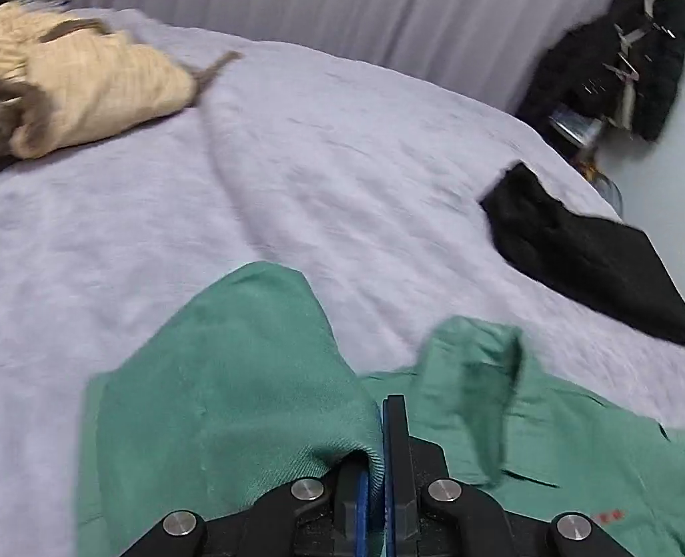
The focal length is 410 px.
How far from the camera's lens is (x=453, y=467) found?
314mm

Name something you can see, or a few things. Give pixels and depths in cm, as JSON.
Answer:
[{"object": "black folded garment", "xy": [583, 253], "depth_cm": 52.7}, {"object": "bed", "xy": [177, 219], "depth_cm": 44.2}, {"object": "folded tan garment", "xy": [63, 80], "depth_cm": 42.6}]

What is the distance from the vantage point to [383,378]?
0.356 meters

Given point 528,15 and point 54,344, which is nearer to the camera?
point 54,344

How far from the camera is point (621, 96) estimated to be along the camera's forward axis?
1.331m

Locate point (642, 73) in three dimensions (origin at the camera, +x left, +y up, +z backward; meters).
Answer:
(-1.216, 0.888, -1.228)

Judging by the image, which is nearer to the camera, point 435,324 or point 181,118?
point 435,324

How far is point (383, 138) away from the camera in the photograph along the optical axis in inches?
30.03

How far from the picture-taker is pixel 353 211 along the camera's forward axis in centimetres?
55.0

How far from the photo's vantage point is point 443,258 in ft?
1.728

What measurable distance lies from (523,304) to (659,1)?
1.794 metres

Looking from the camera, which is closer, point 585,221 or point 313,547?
point 313,547

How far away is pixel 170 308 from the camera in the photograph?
0.352m

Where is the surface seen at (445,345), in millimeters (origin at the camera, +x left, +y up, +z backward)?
(-100, -65, -393)

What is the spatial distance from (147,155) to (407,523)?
58.3 cm

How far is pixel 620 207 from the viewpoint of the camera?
1.561 metres

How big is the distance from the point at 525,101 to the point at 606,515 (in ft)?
5.635

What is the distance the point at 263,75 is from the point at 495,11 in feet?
3.478
